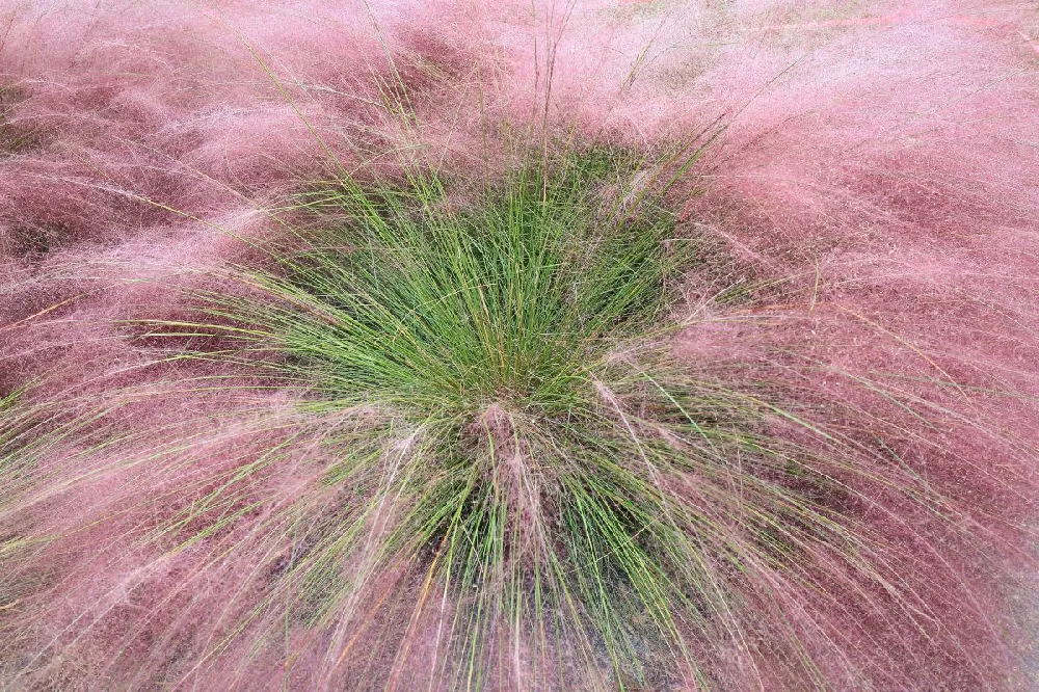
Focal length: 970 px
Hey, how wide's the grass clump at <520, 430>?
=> 90.0cm
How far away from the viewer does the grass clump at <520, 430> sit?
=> 129.7cm
